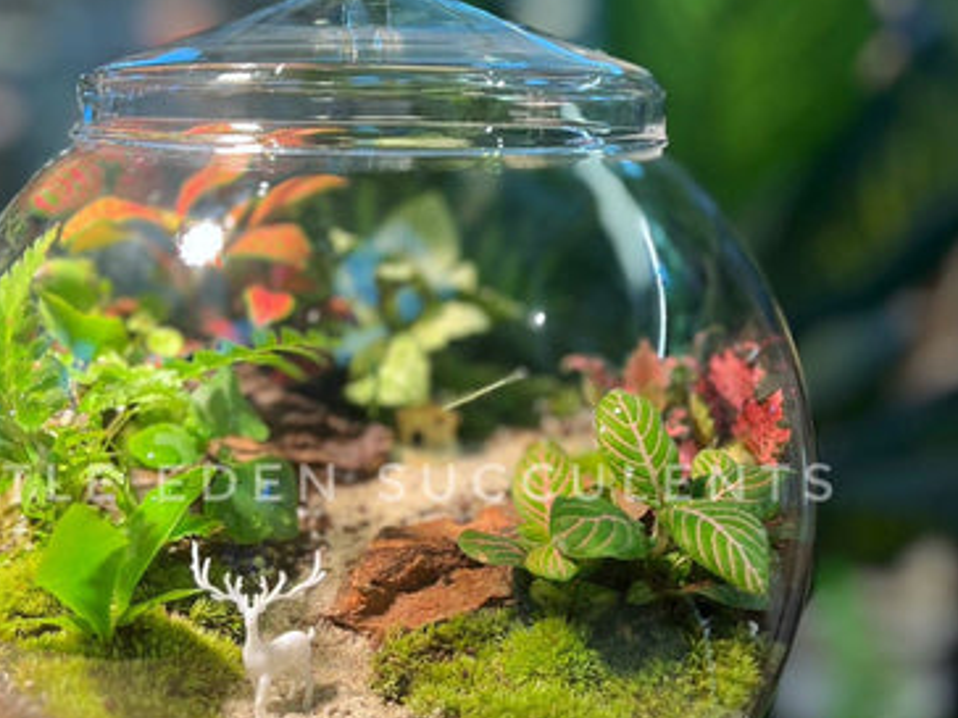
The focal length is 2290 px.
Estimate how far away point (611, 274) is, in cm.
64.5
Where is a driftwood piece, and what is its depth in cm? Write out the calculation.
Location: (419, 577)
Endpoints: (332, 606), (511, 519)
Size in pixels = √((511 − 332)² + (606 − 519)²) = 199 px
True size ≈ 4.5 cm
Depth = focal length × true size ÷ size in pixels = 2290 × 4.5 ÷ 199 = 51.8 cm
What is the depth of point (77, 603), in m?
0.50
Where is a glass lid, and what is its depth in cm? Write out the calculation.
Location: (375, 69)
Endpoints: (90, 74), (659, 85)
Size in pixels = √((659 − 90)² + (85 − 74)²) = 569 px
True size ≈ 12.9 cm
Depth = focal length × true size ÷ size in pixels = 2290 × 12.9 ÷ 569 = 51.9 cm
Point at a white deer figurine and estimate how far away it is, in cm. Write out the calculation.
Location: (253, 645)
Endpoints: (196, 543), (303, 708)
Size in pixels = √((303 − 196)² + (708 − 543)²) = 197 px
True size ≈ 4.3 cm
Depth = focal length × true size ÷ size in pixels = 2290 × 4.3 ÷ 197 = 50.0 cm
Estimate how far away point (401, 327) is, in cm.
66.9
